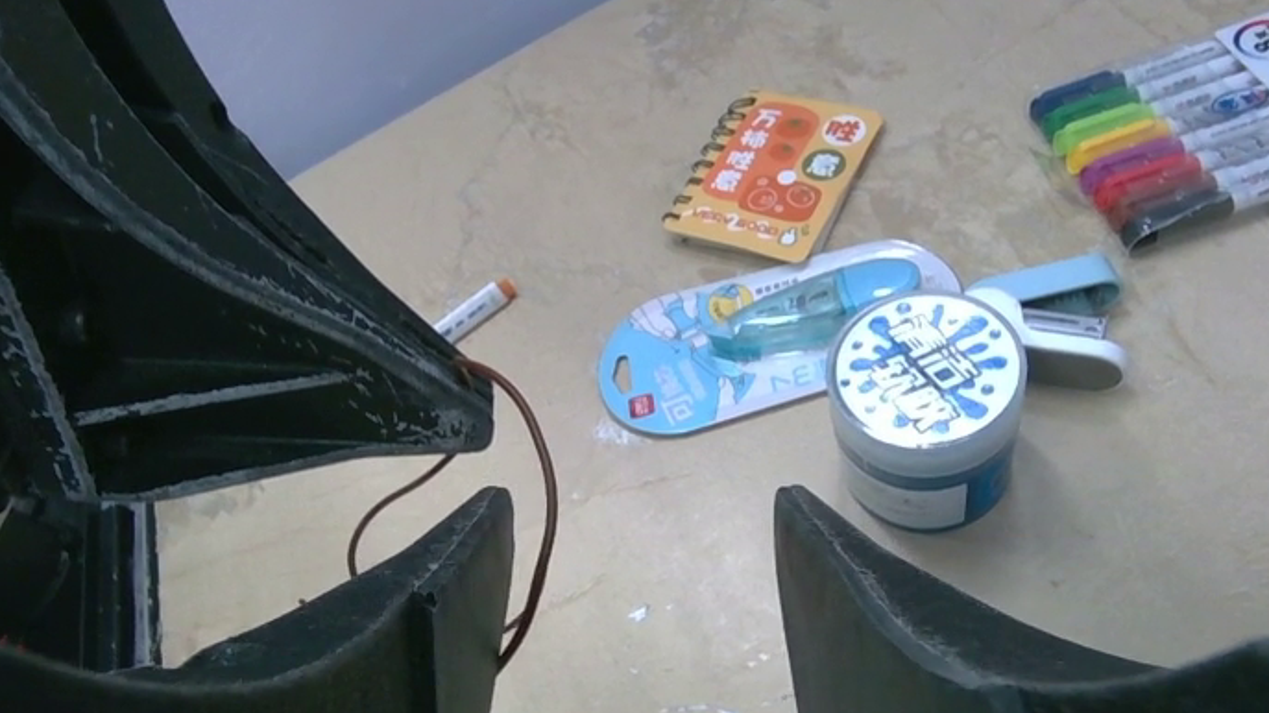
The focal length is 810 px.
Q1. Check whether the width of the round tin at x=926, y=366 is under 0.043 m.
A1. no

Q2. The round tin at x=926, y=366 or the marker pack at x=1258, y=113, which one's closer?
A2. round tin

Q3. Tell me the actual length of the round tin at x=926, y=366. I need it in m.
A3. 0.088

